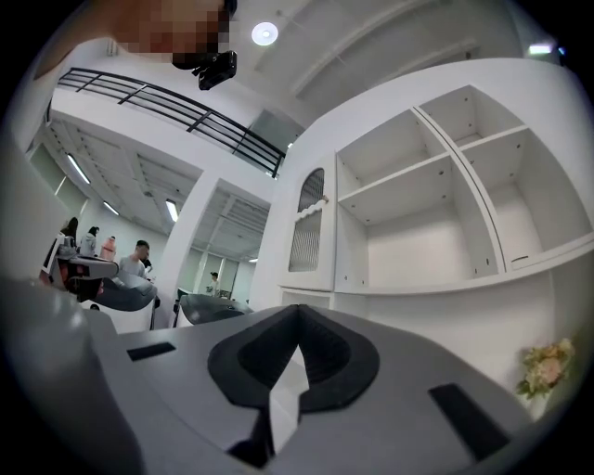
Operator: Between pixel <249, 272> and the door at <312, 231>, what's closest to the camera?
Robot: the door at <312, 231>
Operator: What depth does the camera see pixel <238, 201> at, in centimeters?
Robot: about 243.4 cm
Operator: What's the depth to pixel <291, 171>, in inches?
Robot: about 71.2 in
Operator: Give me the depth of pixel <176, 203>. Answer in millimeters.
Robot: about 2545 mm
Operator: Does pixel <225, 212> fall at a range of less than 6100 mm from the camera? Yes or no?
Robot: yes
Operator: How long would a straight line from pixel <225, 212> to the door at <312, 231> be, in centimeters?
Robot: about 258.0 cm
